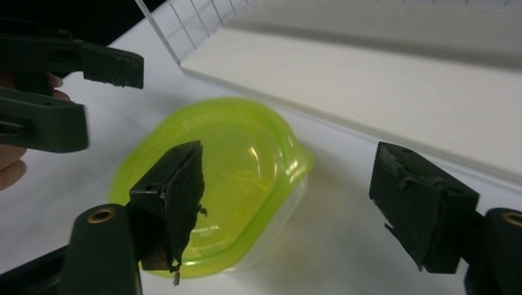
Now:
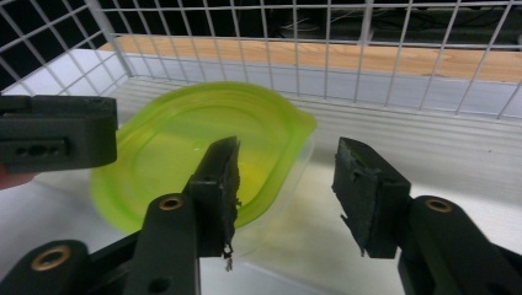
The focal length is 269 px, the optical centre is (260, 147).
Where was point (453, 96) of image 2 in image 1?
out of view
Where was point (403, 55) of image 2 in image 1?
out of view
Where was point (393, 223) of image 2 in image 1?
on the gripper
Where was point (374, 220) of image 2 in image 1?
on the gripper
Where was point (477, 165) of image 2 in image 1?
out of view
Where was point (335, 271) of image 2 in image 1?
[462, 144]
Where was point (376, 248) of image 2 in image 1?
on the gripper
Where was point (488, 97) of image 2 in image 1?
out of view
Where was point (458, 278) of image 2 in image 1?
on the gripper
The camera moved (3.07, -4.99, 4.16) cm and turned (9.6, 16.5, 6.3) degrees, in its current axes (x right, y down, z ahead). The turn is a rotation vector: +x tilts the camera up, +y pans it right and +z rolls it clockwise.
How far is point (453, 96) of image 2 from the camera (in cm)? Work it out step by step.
In image 1: out of view, so can't triangulate
Depth by eye ≈ 22.9 cm
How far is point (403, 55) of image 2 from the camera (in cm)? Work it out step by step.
In image 1: out of view, so can't triangulate
Depth by eye ≈ 33.9 cm
